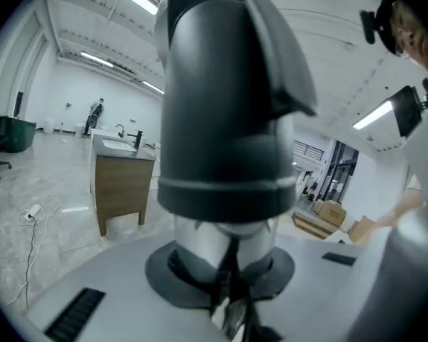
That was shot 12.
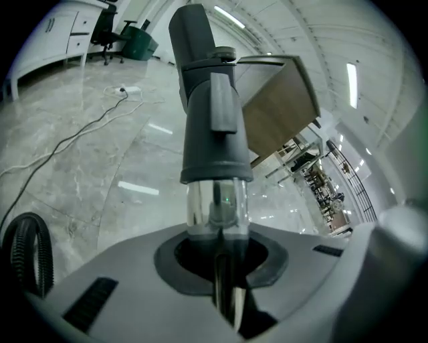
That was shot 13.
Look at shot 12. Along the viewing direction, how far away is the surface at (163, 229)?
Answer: The depth is 43.3 inches.
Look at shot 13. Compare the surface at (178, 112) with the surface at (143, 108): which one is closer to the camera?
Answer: The surface at (143, 108) is in front.
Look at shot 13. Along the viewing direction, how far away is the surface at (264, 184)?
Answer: It's roughly 39.6 inches from the lens.
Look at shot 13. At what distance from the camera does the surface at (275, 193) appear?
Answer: Estimated at 42.7 inches.
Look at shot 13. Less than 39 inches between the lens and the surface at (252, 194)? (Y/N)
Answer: Y
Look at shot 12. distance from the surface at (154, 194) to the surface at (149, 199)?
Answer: ~7.0 inches
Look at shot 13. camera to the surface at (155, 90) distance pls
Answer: Close to 30.2 inches.
